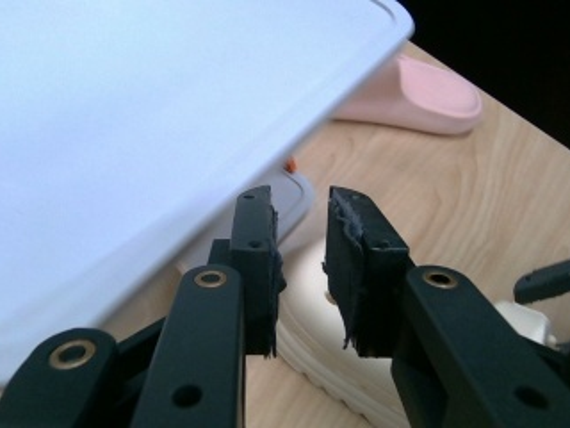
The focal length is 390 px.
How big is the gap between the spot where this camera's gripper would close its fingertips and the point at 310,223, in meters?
0.223

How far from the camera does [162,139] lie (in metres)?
0.130

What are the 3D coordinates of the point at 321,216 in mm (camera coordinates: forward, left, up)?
(340, -31, -2)

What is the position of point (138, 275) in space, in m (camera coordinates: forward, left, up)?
(0.103, 0.040, -0.017)

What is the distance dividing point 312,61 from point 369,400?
0.682ft

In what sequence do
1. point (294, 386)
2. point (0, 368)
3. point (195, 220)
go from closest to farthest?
point (0, 368) < point (195, 220) < point (294, 386)

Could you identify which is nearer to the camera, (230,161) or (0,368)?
(0,368)

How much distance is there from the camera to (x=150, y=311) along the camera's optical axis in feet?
0.820

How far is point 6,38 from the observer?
134 millimetres

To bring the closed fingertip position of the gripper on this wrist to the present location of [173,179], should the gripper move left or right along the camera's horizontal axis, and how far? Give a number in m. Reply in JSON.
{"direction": "left", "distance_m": 0.039}

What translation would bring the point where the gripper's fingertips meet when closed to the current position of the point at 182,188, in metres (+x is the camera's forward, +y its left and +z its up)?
(0.010, 0.036, 0.010)

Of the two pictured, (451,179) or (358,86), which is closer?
(358,86)

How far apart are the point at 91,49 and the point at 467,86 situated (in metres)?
0.419

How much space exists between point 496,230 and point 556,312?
85mm

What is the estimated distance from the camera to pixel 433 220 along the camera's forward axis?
1.215 feet

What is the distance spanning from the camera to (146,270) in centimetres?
10.5

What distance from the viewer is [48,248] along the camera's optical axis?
10.2cm

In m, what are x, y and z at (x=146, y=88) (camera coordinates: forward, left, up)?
(0.139, 0.051, 0.046)

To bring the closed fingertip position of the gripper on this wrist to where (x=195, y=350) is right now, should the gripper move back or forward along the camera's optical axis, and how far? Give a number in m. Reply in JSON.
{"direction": "back", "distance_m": 0.057}

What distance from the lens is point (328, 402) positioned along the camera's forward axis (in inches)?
10.35

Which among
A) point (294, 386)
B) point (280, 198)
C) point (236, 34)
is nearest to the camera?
point (236, 34)

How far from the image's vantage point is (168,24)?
6.28 inches

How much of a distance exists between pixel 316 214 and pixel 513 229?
20.4 centimetres

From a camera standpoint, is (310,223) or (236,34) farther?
(310,223)

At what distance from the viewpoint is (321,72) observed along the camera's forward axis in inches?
6.57

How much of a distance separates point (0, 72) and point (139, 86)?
1.81 inches

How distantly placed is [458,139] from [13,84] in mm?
427
